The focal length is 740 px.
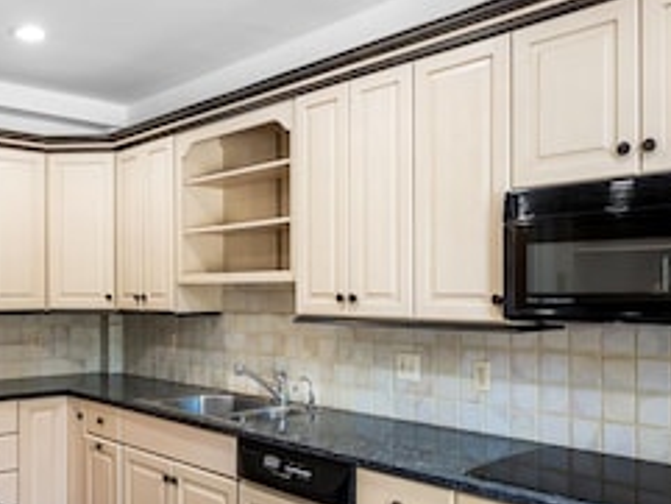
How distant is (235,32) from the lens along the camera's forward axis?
3.51 m

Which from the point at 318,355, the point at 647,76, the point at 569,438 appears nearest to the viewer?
the point at 647,76

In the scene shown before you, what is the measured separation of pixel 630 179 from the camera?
213 centimetres

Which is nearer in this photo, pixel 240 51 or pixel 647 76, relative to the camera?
pixel 647 76

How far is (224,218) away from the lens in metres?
3.84

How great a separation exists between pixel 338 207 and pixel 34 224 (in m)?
2.05

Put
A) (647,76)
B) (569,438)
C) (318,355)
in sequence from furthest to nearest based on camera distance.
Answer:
(318,355) → (569,438) → (647,76)

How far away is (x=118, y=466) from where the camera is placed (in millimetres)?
3493

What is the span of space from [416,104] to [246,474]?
4.90ft

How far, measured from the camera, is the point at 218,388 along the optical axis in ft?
12.8

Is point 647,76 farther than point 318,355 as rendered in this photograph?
No

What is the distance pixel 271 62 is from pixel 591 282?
2.20 metres

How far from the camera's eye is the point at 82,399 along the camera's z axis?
12.6 ft

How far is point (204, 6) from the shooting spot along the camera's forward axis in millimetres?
3167

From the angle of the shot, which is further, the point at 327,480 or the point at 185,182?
the point at 185,182

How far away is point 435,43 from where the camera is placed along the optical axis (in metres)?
2.61

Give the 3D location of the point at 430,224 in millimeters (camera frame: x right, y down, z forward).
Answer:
(303, -85, 2610)

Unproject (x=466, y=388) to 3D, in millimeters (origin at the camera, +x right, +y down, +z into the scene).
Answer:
(467, 520, 2821)

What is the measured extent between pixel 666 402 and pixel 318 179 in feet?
4.76

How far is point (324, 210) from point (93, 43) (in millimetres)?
1507

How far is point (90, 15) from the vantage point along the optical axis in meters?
3.17

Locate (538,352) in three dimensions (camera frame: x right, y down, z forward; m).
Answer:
(0.68, 0.36, 2.63)

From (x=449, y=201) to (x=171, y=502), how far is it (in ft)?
5.82
